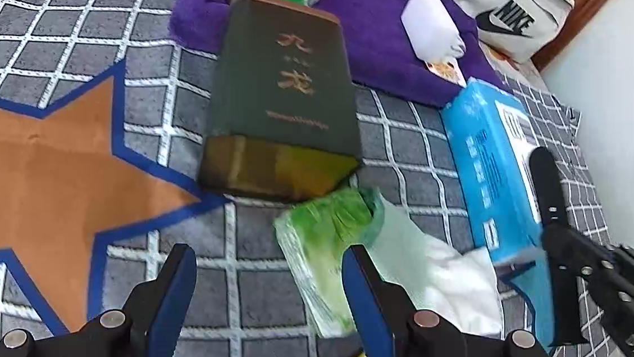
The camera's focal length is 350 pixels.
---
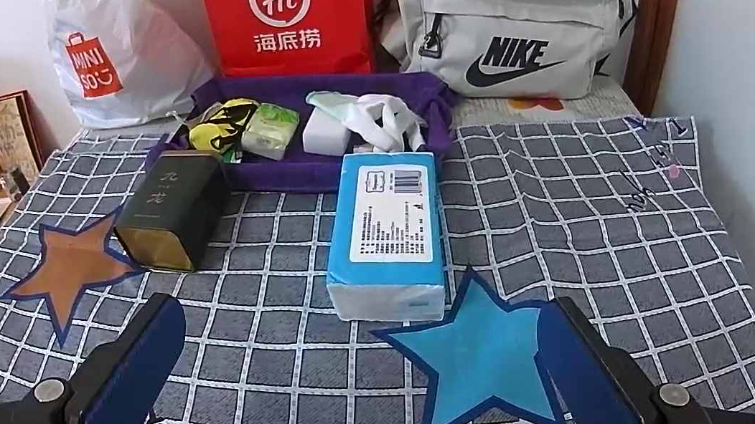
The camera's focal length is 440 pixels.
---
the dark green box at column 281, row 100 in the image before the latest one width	0.08 m
